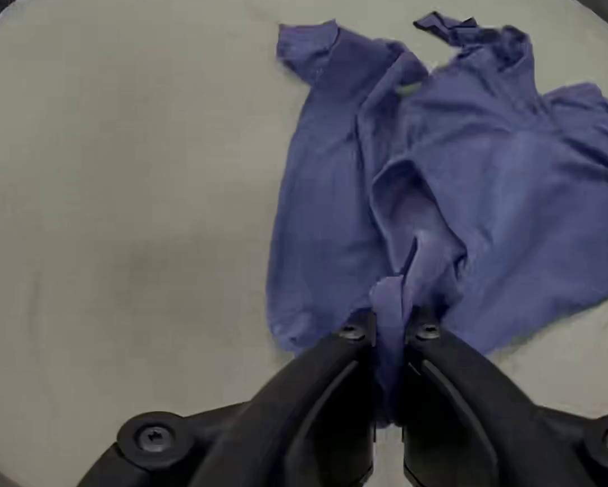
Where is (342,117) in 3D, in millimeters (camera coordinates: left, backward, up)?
(-30, -258, 107)

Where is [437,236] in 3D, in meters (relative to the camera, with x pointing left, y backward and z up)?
(-0.091, -0.207, 0.003)

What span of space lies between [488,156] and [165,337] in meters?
0.278

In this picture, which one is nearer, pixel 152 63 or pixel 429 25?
pixel 152 63

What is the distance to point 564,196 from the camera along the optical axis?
0.217 meters

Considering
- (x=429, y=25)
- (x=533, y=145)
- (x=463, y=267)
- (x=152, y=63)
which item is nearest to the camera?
(x=463, y=267)

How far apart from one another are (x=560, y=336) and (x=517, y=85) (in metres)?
0.298

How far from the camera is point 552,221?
209 mm

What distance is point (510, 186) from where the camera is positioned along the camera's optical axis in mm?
215

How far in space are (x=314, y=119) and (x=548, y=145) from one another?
0.233m

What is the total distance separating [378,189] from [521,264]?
12.1cm

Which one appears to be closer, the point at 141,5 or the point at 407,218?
the point at 407,218

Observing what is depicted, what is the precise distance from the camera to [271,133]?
10.05 inches

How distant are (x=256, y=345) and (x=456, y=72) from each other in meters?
0.335

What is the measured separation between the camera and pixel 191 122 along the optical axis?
10.23 inches

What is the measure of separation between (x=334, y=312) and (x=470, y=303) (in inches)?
3.42

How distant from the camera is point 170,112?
0.265 m

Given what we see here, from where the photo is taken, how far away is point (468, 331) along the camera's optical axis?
18.1cm

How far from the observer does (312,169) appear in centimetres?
23.4

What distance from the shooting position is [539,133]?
9.83 inches

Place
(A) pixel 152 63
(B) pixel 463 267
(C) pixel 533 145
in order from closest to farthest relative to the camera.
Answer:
(B) pixel 463 267 < (C) pixel 533 145 < (A) pixel 152 63

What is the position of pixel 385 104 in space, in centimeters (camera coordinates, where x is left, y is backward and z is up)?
(-7.0, -26.0, 12.3)

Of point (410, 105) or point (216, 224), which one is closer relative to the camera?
point (216, 224)
